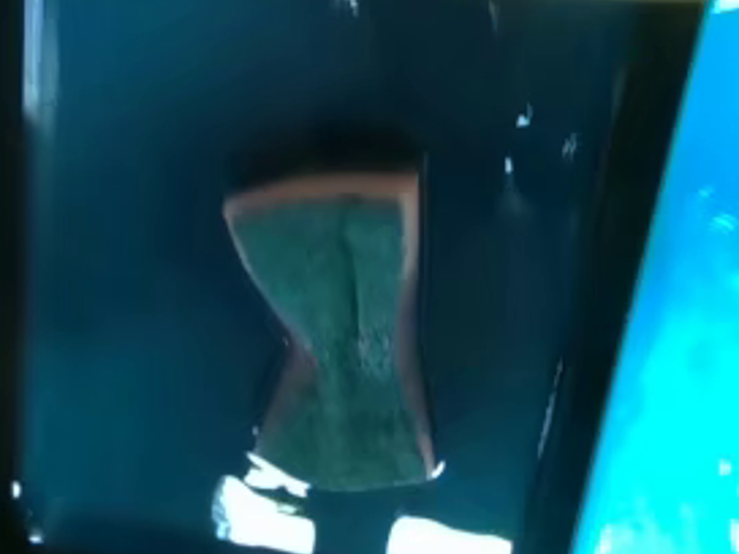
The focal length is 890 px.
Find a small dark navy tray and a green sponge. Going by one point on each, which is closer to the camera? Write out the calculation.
Small dark navy tray: at (93, 346), depth ~ 28.6 cm
Green sponge: at (338, 332), depth ~ 25.2 cm
Depths: 25.2 < 28.6
Answer: green sponge
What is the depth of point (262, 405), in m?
0.282
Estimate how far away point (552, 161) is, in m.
0.249
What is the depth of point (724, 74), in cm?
23.7
